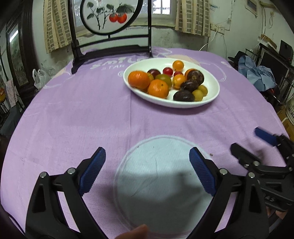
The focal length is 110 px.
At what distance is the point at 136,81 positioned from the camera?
0.199 m

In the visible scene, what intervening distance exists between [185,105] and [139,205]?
0.568 feet

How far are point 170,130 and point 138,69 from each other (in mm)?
218

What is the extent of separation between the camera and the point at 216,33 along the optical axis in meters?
0.768

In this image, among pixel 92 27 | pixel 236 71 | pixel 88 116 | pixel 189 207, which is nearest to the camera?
pixel 189 207

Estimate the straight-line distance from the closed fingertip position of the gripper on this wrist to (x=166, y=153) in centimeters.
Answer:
5.0

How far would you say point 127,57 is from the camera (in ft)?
1.442

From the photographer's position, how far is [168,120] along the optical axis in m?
0.208

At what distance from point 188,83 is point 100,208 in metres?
0.273

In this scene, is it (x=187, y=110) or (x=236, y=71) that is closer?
(x=187, y=110)

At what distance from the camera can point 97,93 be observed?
0.878 ft

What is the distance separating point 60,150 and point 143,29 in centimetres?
109.0

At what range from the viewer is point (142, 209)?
0.108 meters

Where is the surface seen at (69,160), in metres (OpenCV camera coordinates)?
(-0.131, 0.073, 0.149)

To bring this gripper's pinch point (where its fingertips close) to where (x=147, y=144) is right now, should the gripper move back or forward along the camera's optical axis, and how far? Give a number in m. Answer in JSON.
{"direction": "forward", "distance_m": 0.045}

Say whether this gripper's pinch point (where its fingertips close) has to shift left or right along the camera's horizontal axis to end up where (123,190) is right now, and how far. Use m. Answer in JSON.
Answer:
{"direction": "left", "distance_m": 0.031}

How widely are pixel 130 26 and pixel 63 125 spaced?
1.025 meters

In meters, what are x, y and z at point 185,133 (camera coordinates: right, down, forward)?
(0.067, 0.029, 0.188)

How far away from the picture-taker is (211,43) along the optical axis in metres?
0.863

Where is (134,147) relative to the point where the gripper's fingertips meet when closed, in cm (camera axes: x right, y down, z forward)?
(-1.9, 1.3, 4.1)

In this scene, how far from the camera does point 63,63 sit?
0.904 meters

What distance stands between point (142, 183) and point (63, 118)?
0.708 ft

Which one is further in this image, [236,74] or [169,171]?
[236,74]

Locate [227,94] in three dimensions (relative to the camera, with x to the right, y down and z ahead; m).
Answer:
(0.235, -0.064, 0.263)

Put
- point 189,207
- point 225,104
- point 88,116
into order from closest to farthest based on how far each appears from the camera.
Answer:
point 189,207, point 88,116, point 225,104

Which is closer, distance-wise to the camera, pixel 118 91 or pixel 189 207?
pixel 189 207

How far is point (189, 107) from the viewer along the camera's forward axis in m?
0.200
